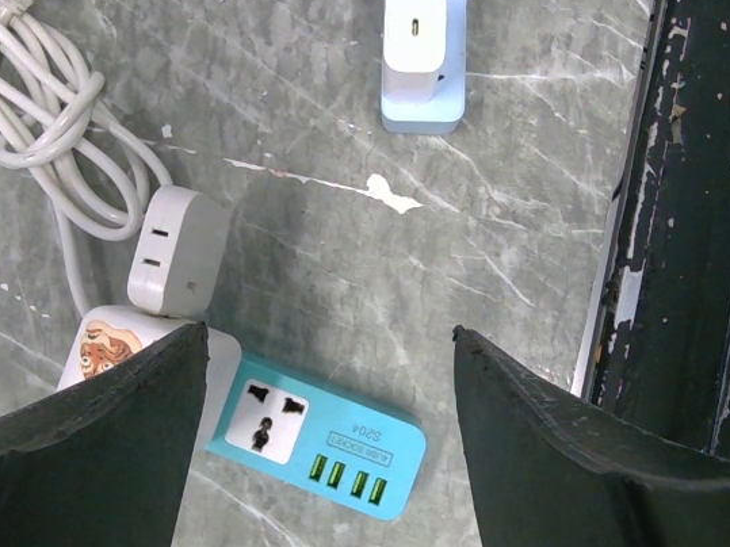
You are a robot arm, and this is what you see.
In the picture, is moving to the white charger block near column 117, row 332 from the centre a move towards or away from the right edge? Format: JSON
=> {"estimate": "away from"}
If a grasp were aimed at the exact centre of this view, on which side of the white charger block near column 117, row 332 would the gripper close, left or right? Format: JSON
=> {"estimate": "right"}
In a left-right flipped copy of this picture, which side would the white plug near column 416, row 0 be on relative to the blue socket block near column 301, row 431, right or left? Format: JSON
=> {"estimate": "left"}
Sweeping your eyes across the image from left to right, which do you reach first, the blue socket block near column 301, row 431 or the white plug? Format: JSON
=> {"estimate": "the blue socket block"}
